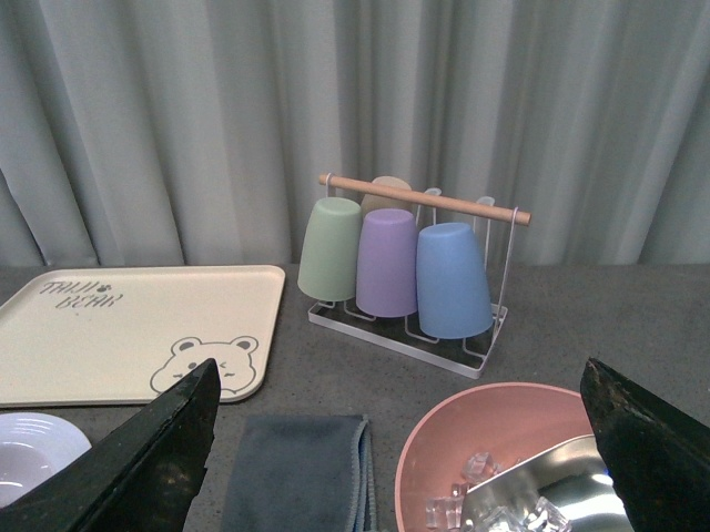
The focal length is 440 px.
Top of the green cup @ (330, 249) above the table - 16.2 cm
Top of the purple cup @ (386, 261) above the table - 16.2 cm
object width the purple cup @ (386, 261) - 6.4 cm
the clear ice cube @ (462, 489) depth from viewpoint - 32.9 cm
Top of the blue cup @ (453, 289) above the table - 16.4 cm
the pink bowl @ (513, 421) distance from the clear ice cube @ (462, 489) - 6.6 cm
